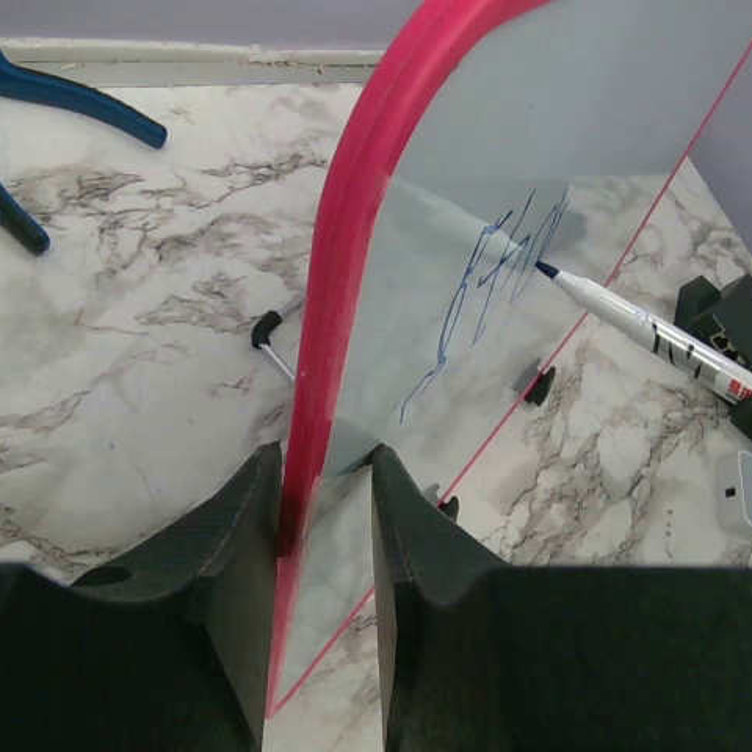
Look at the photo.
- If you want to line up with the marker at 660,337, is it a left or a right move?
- Looks like right.
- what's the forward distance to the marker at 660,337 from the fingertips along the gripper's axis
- 4.5 cm more.
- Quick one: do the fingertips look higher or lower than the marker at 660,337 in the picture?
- The fingertips are lower in the picture.
